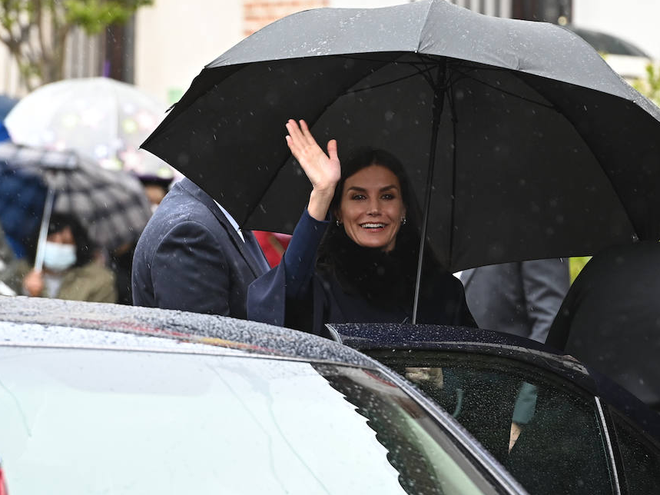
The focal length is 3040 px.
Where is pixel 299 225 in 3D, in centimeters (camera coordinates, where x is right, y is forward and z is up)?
(-9, 914, 7)

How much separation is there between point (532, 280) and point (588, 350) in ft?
13.2

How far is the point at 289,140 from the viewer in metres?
9.68

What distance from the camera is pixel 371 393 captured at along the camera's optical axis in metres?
6.42

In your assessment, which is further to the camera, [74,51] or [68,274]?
[74,51]

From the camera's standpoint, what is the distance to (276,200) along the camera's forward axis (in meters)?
10.5

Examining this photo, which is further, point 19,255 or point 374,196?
point 19,255

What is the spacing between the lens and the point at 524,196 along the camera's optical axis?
1059 cm

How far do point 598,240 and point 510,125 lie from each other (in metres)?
0.49

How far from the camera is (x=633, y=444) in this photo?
772cm

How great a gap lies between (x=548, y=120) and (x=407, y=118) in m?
0.58

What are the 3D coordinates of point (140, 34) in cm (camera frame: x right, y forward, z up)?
(-187, 2991, 210)

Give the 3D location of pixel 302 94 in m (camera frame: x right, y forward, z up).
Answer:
(-0.09, 10.17, 0.51)

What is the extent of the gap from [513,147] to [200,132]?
1.12m

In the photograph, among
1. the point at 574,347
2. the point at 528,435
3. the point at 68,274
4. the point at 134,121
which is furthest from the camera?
the point at 134,121

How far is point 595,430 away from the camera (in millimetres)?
7651

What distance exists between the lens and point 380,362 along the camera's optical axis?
745 centimetres

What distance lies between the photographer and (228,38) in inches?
1136

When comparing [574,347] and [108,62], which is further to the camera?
[108,62]

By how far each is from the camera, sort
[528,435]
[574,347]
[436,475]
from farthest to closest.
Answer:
[574,347] → [528,435] → [436,475]

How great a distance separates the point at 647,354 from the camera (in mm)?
8876

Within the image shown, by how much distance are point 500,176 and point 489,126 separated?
0.24m

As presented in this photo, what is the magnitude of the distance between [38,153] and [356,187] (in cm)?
1095
